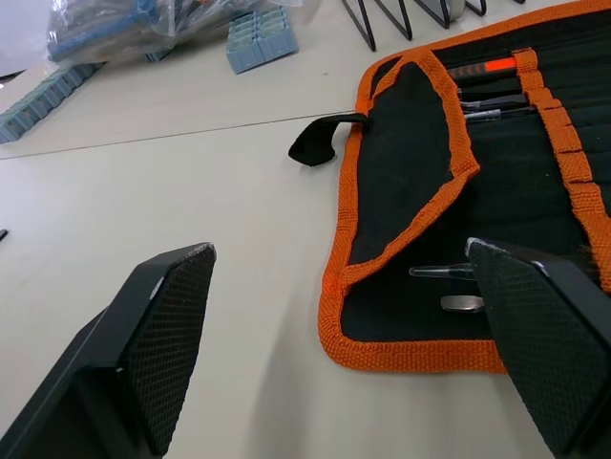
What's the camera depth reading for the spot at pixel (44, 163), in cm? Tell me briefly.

Roughly 37.1 centimetres from the viewpoint.

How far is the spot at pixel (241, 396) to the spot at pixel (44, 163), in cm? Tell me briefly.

Approximately 35.8 centimetres.

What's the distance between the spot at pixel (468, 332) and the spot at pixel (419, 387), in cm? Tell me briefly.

Just about 2.4 centimetres.

